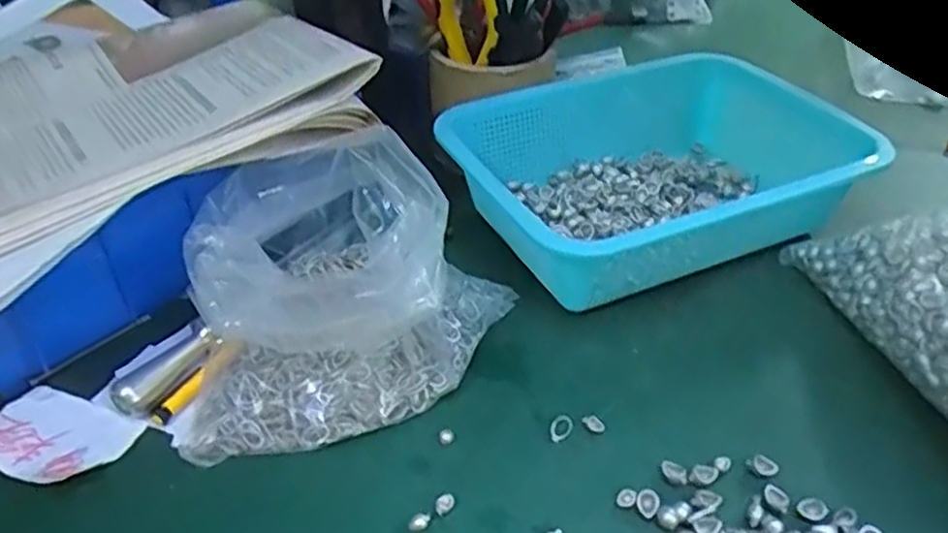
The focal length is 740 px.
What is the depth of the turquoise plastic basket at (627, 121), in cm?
52.1
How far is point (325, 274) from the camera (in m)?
0.361
